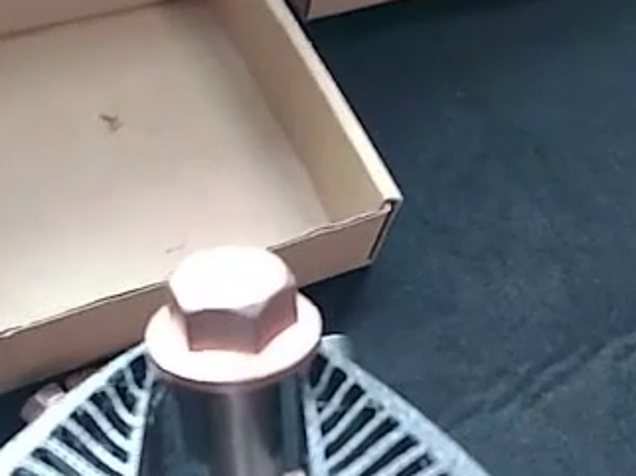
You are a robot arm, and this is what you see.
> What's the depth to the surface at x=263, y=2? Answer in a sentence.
The depth is 0.341 metres.
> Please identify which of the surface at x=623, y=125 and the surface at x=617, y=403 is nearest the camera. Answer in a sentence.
The nearer one is the surface at x=617, y=403.
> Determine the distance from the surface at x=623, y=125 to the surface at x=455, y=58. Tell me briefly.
Looks like 0.081 metres.
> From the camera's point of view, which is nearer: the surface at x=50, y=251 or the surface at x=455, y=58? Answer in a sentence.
It looks like the surface at x=50, y=251 is nearer.
